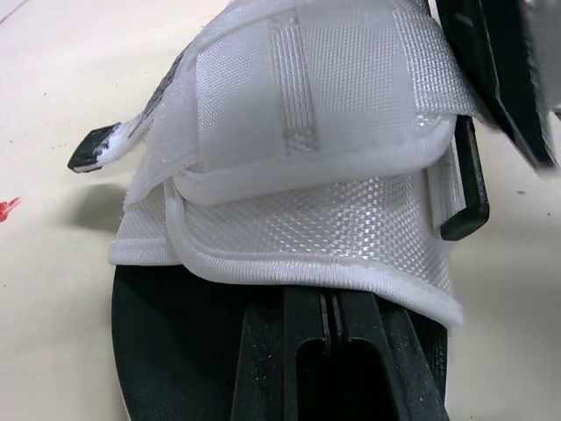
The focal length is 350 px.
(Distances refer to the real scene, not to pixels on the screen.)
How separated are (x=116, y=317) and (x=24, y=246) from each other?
2.03 inches

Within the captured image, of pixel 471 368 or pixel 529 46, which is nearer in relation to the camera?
pixel 529 46

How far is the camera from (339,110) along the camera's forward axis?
0.07m

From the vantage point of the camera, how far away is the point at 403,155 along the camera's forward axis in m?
0.07

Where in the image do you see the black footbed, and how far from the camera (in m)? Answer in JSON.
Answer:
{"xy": [175, 351], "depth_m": 0.092}

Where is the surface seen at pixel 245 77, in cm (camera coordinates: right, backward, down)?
(-0.8, -7.5, -2.9)

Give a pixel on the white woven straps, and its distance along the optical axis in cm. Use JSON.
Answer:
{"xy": [316, 114], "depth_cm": 6.8}

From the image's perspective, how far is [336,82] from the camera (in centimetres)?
6.8

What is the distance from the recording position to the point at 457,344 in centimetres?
9.4

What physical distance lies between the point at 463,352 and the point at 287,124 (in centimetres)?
7.7

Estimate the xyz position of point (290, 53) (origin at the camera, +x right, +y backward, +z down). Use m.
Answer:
(0.002, -0.073, -0.033)

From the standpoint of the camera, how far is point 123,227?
104 mm

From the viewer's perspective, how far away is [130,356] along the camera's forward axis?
94 mm

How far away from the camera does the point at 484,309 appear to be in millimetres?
100

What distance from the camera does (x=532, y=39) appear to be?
65 mm

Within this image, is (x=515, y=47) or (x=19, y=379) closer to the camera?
(x=515, y=47)

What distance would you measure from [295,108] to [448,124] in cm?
3.1
